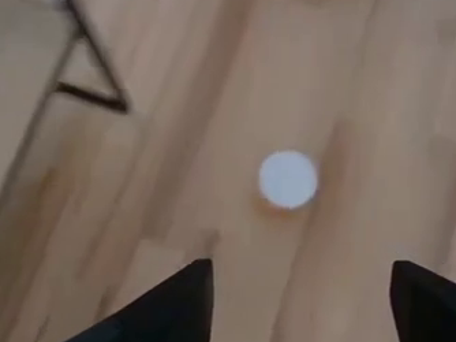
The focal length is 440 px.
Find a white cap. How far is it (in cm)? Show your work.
Position in the image: (287, 174)
Edges: (260, 179), (317, 179)
Size in pixels = 317 - 260 = 57 px
Real size ≈ 4.4 cm
Depth = focal length × real size / size in pixels = 440 × 4.4 / 57 = 34.0 cm
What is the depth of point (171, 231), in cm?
39.0
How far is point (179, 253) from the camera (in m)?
0.388
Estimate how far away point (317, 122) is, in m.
0.422
